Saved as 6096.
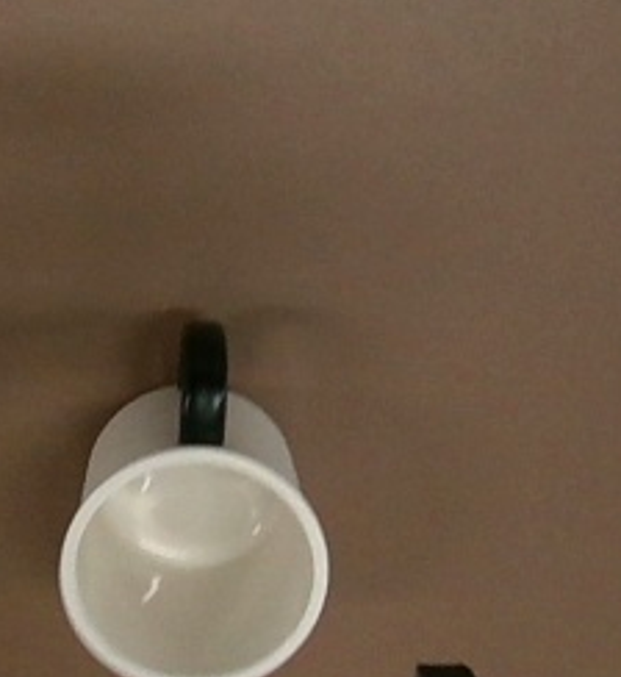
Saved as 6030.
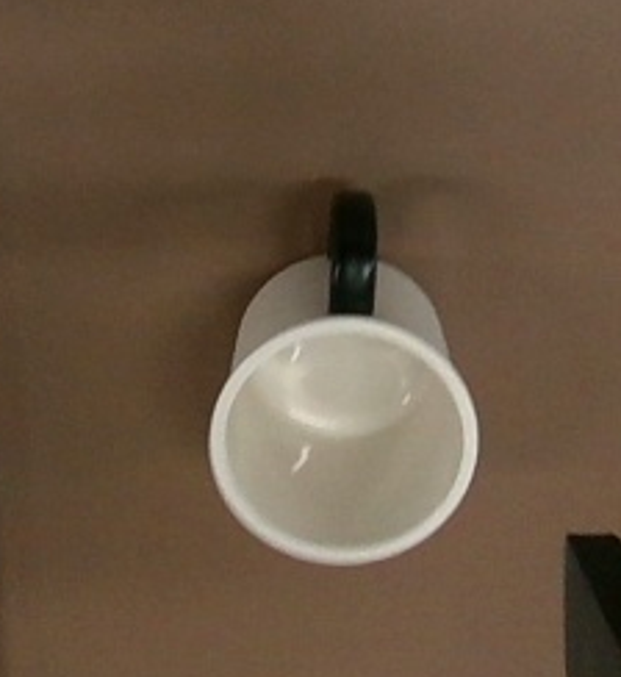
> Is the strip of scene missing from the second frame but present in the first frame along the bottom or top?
top
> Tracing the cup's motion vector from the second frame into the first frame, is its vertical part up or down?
down
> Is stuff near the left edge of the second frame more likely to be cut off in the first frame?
yes
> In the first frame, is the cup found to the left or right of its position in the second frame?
left
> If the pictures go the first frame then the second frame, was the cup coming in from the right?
no
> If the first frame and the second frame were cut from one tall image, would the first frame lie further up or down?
up
